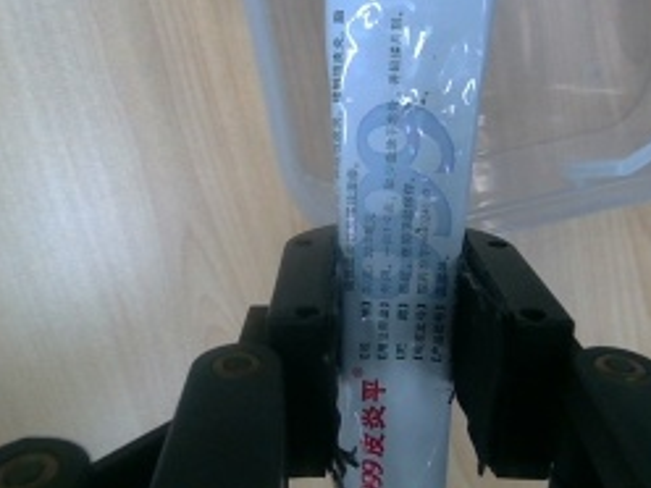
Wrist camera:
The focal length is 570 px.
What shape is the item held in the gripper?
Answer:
It is long, narrow and fairly flat, like a strip.
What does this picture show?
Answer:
A black gripper is holding a white tube with printed Chinese text, with a clear plastic container behind it.
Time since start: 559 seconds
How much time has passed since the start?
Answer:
559 seconds
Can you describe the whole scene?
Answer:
Two black gripper jaws are squeezing a shiny white tube that has dark printed text and red Chinese characters on it. Behind it, a clear plastic container sits on a light wood-grain surface.
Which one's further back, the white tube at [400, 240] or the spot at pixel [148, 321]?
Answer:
Looks like the spot at pixel [148, 321].
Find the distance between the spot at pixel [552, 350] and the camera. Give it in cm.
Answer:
7.5 cm or so.
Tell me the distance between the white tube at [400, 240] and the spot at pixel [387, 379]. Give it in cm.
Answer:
They're about 2.3 cm apart.
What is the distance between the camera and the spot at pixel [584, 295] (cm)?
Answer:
Its depth is about 28.9 cm.
